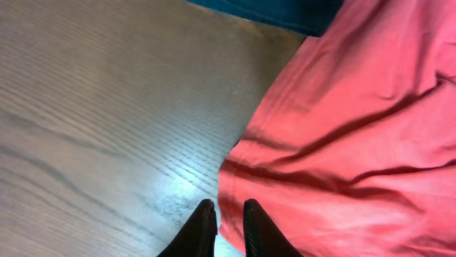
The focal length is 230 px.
the garment at pixel 340,158 distance (gripper tips)	19.9 cm
